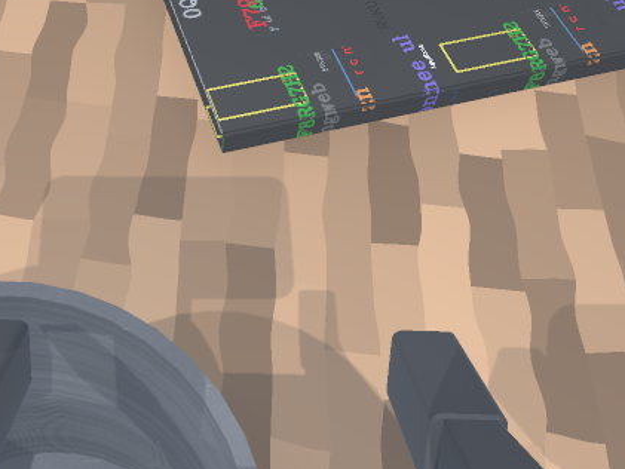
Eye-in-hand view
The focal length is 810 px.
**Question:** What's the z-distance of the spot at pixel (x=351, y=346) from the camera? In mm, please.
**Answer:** The spot at pixel (x=351, y=346) sits about 247mm away.

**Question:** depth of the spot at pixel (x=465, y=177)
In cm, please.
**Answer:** It's roughly 28.9cm from the lens.

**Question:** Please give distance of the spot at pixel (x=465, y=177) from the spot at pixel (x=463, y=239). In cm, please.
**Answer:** About 2.6cm.

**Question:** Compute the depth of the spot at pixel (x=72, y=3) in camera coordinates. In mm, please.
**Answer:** The spot at pixel (x=72, y=3) sits about 308mm away.

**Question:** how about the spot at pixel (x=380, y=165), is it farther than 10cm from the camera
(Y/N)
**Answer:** Y

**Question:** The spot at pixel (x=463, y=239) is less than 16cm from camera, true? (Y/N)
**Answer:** N

